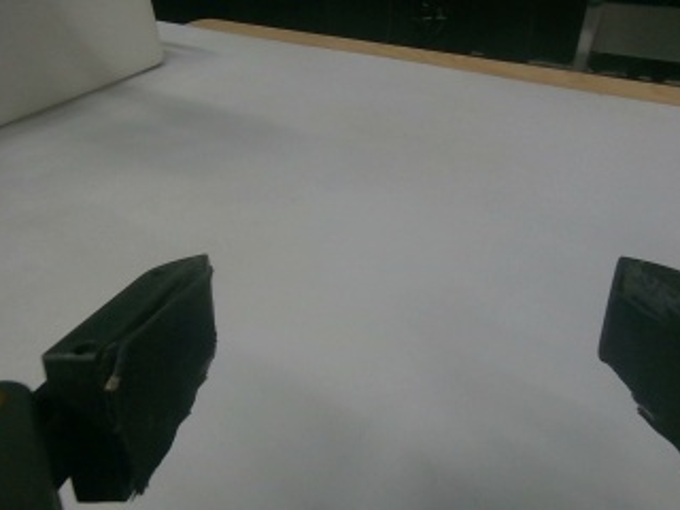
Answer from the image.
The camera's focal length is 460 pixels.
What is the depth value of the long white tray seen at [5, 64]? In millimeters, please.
382 millimeters
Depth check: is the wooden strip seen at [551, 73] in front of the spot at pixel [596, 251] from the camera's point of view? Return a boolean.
False
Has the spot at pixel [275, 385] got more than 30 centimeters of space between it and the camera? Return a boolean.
False
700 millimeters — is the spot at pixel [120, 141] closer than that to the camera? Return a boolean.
True
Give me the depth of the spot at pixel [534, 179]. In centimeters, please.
28.4 centimeters
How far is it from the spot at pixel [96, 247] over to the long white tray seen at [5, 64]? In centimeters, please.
23.1 centimeters
